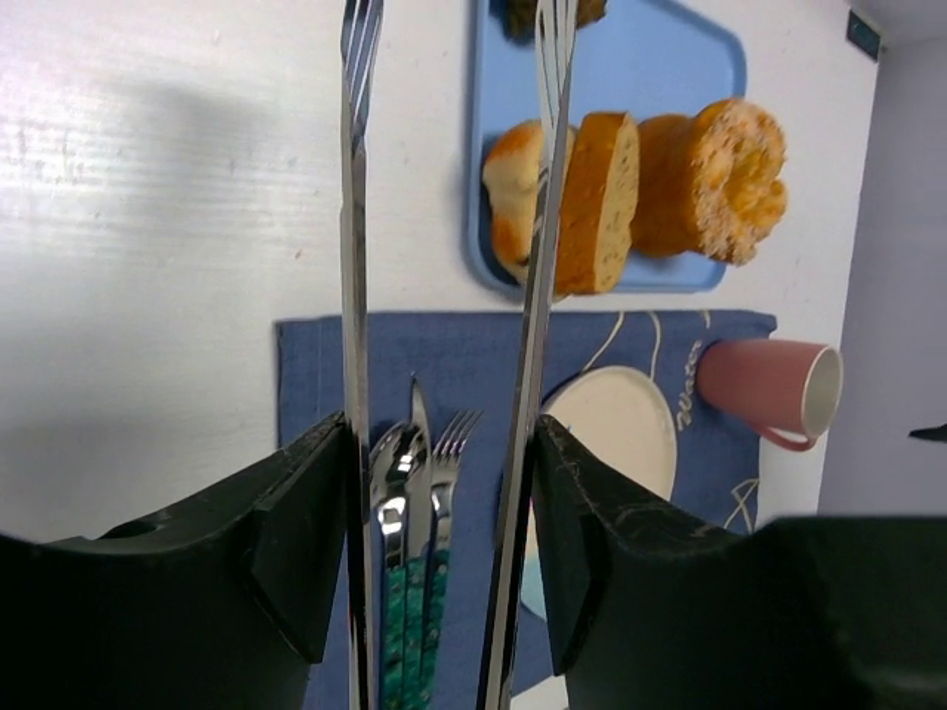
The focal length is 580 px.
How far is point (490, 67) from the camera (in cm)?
35.2
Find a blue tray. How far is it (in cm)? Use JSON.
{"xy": [656, 58], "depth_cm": 44.7}
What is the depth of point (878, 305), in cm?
77.5
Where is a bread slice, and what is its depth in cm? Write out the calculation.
Pixel: (600, 193)
Edges: (590, 293), (607, 112)
Span in pixels = sqrt((607 - 590)^2 + (293 - 112)^2) = 182 px
Physical span: about 10.6 cm
Depth = focal length * physical span / span in pixels = 580 * 10.6 / 182 = 33.8 cm
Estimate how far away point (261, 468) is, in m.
0.10
